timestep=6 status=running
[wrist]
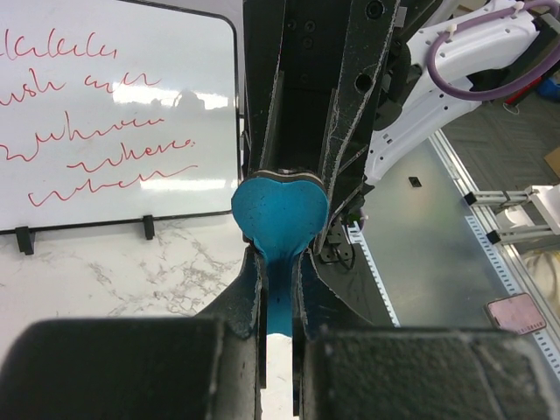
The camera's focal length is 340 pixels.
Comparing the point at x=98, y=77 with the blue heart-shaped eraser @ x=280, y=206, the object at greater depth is the point at x=98, y=77.
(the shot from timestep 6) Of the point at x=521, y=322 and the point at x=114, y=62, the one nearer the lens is the point at x=114, y=62.
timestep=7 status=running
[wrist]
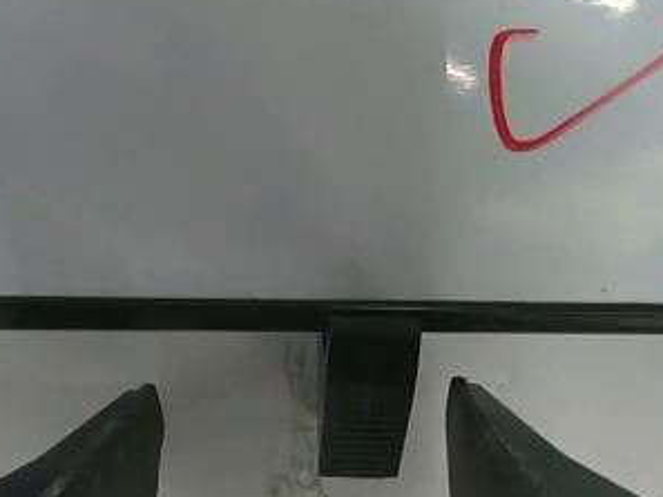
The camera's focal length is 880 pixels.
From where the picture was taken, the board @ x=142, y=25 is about 0.146 metres away.
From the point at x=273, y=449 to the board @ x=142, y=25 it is 0.077 metres.
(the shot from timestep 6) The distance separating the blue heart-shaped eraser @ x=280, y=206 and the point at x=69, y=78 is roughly 0.437 metres.
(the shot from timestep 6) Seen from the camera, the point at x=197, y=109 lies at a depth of 0.509 metres.
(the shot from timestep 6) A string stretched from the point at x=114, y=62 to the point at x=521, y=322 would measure 0.886 metres.
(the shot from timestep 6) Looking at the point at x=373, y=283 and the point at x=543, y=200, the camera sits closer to the point at x=373, y=283.
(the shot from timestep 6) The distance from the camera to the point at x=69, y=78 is 0.429 metres.
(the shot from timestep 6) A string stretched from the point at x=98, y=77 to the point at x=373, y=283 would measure 0.538 metres.
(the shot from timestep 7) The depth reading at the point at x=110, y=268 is 0.152 metres.
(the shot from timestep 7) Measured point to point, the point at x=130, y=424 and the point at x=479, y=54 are 0.088 metres apart.
